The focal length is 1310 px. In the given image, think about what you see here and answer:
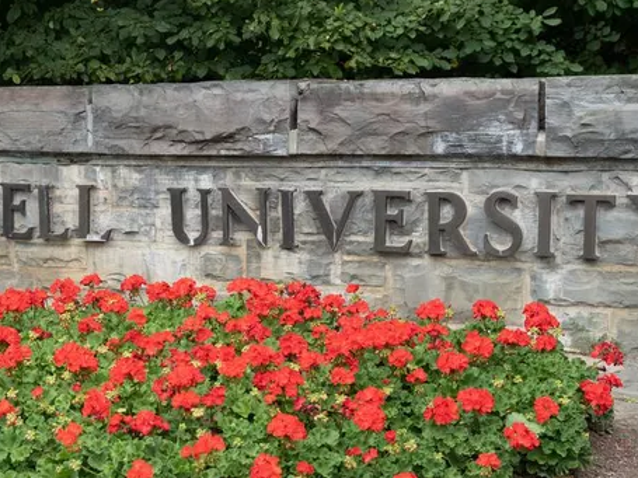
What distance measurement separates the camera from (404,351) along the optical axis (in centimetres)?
471

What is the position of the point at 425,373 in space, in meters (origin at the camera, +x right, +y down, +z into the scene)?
(0.38, 0.48, 4.71)

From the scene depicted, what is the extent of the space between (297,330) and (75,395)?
1.22 metres

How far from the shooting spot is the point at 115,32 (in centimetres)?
754

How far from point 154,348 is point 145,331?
24.9 inches

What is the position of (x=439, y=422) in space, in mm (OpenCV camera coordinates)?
(379, 578, 4144)

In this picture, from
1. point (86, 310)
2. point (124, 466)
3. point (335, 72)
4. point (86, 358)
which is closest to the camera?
point (124, 466)

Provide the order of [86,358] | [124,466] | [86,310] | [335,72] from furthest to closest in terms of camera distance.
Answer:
[335,72] → [86,310] → [86,358] → [124,466]

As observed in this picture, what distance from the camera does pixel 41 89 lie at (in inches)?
283

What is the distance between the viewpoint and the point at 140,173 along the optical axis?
23.1 feet

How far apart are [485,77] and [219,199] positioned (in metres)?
1.55

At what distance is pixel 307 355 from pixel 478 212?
2007 millimetres

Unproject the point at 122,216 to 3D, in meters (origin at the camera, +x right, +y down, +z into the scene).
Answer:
(-1.07, -0.12, 7.11)

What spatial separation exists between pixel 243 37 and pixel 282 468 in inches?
147

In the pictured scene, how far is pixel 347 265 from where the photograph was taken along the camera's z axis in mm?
6615

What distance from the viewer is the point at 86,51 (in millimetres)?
7485

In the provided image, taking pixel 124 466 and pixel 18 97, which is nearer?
pixel 124 466

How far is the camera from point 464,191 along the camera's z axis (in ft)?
21.0

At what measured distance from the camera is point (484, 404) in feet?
14.0

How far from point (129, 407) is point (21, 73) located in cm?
396

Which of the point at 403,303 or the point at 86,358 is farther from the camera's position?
the point at 403,303

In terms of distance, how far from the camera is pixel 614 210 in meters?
6.16

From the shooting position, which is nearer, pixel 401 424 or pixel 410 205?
pixel 401 424
